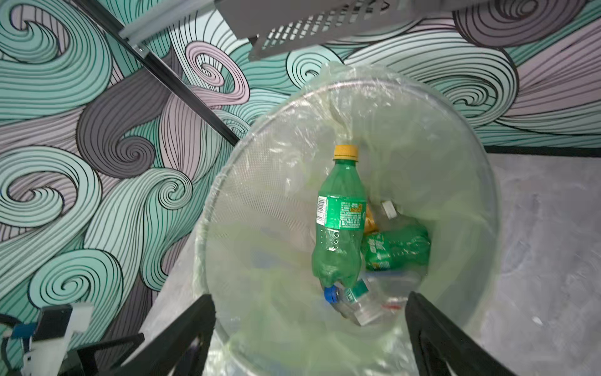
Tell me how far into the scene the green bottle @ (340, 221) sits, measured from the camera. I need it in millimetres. 240 mm
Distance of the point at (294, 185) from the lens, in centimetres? 31 cm
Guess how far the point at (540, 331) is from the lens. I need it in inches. 11 in
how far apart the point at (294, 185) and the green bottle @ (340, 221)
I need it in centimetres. 10 cm
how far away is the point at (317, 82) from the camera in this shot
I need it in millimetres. 243 mm
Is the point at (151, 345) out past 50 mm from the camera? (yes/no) yes
